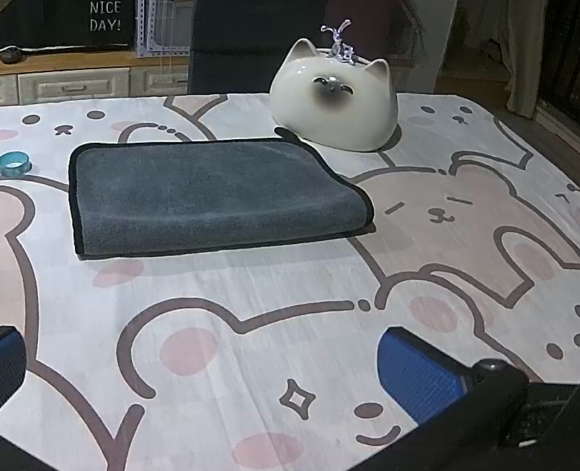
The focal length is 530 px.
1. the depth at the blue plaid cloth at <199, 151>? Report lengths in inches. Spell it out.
not in this picture
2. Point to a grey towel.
<214, 198>
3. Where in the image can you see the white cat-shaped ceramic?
<336, 113>
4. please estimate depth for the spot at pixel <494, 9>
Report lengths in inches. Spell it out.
one hundred twenty inches
